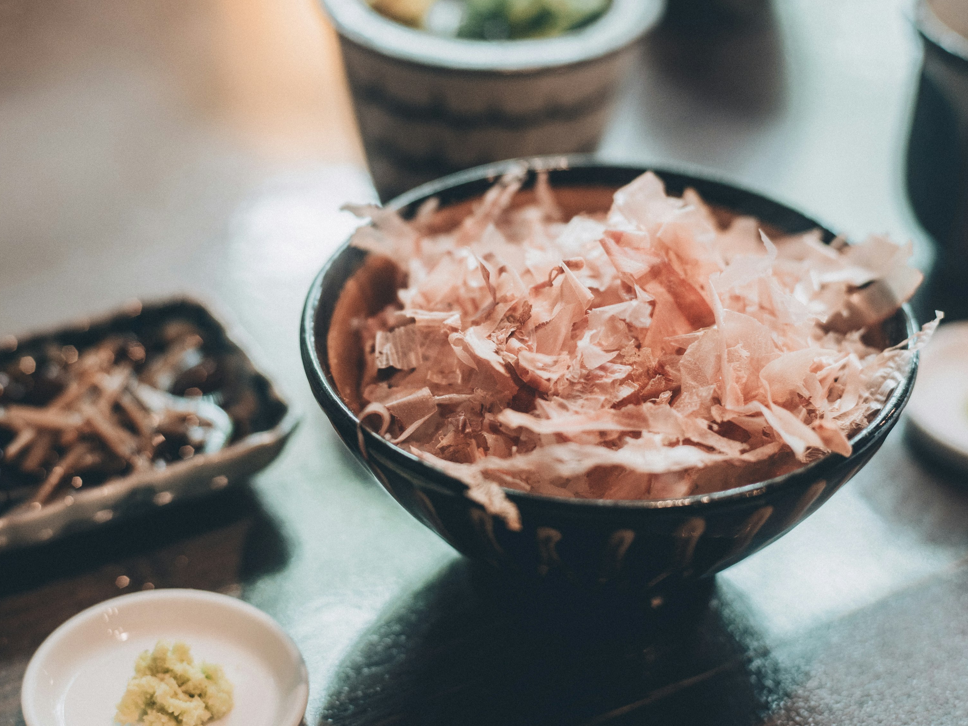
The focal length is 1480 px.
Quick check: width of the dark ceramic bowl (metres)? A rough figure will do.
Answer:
0.11
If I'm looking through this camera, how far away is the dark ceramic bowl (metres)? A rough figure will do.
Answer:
0.28
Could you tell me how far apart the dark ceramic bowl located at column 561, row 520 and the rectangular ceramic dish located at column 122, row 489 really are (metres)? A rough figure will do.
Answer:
0.12
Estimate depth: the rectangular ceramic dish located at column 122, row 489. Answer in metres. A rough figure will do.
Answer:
0.35
